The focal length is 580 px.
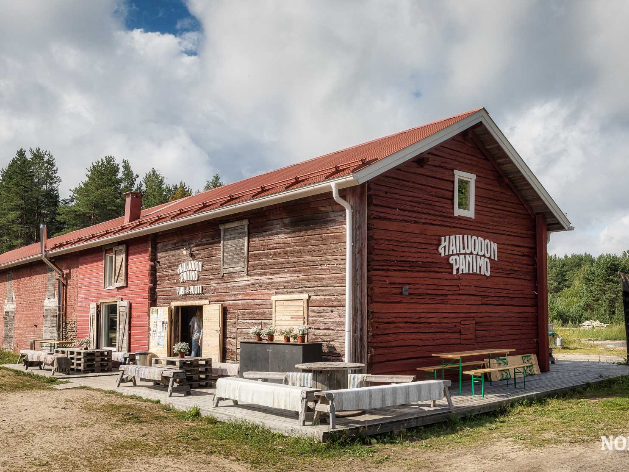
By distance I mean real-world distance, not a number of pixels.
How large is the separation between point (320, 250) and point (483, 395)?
4.16m

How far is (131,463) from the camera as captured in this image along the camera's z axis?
22.8 feet

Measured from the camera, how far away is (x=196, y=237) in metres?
15.5

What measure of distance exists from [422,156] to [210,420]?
6796 mm

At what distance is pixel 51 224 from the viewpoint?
53.1 metres

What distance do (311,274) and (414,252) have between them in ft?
7.17

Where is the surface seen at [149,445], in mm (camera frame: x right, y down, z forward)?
(-2161, 2754, 7825)

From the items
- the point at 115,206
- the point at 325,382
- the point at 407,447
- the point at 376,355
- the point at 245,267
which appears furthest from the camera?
the point at 115,206

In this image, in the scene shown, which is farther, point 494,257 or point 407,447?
point 494,257

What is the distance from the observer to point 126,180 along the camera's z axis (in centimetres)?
5630

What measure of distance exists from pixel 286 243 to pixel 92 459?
20.6 feet

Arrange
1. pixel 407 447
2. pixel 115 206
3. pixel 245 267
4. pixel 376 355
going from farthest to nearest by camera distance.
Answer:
pixel 115 206 > pixel 245 267 > pixel 376 355 > pixel 407 447

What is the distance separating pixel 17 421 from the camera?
9.64 meters

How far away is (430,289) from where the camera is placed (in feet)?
39.8

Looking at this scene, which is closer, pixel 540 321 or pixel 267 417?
pixel 267 417

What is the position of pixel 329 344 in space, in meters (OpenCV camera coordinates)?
(0.30, 2.12, 11.34)

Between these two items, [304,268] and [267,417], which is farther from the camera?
[304,268]

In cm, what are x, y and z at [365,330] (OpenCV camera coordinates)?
(95, 176, 1080)

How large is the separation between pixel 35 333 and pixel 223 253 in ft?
48.8

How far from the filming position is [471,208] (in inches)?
527

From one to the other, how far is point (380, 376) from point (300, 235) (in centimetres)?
391

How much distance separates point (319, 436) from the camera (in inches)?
294

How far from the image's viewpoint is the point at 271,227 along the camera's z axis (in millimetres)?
12919
